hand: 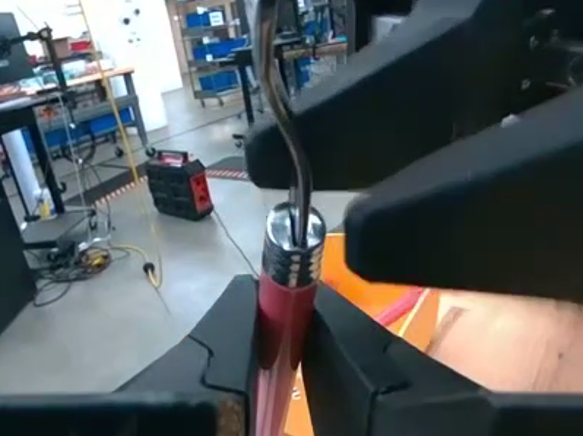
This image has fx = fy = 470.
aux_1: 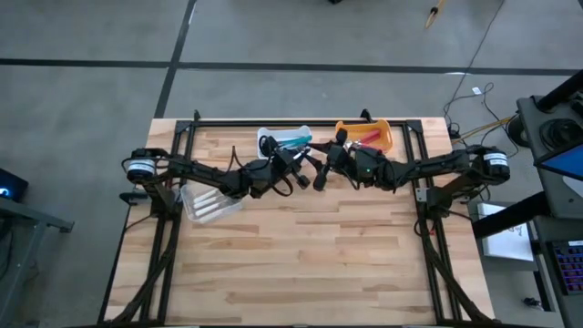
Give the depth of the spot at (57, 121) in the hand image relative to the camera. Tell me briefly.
Close to 328 cm.
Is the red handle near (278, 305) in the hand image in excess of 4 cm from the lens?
yes
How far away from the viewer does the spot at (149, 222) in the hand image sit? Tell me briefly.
Around 325 cm.
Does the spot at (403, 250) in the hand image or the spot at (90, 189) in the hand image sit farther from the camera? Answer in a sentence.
I think the spot at (90, 189) in the hand image.
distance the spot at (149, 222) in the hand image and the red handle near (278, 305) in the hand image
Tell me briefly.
Looks like 332 cm.
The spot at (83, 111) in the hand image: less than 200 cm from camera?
no
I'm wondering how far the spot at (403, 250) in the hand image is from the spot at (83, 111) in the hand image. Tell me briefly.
Approximately 397 cm.
